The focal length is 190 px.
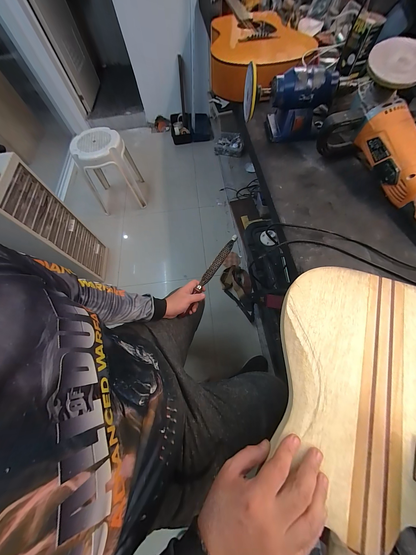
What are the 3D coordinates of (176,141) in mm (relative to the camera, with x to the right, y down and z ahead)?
(-318, -1387, 1926)

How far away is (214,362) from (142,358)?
75.2cm

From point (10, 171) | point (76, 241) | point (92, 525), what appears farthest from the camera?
point (76, 241)

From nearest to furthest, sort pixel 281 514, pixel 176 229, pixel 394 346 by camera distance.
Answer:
pixel 281 514 < pixel 394 346 < pixel 176 229

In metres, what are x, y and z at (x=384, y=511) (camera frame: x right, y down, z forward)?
(0.223, 0.296, 0.238)

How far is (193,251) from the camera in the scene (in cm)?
152.1

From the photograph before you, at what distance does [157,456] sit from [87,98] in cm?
267.4

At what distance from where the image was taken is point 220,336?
1.128 m

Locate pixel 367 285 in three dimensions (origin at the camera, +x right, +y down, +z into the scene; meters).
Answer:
(0.300, 0.016, 0.355)

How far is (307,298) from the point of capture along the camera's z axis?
356 millimetres

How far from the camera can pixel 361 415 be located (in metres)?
0.278

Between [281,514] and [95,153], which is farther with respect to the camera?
[95,153]

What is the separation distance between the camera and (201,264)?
151.1 centimetres

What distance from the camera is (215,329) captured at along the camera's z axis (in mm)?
1153

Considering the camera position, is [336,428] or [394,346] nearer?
[336,428]

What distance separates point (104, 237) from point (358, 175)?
1.608 m

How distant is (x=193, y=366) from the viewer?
102.9 cm

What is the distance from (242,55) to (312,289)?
1008 mm

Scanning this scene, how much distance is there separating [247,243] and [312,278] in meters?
0.560

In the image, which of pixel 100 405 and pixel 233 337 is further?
pixel 233 337

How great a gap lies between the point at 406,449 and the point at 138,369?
0.417 meters

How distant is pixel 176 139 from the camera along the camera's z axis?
1926mm

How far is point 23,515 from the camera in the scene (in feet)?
0.443
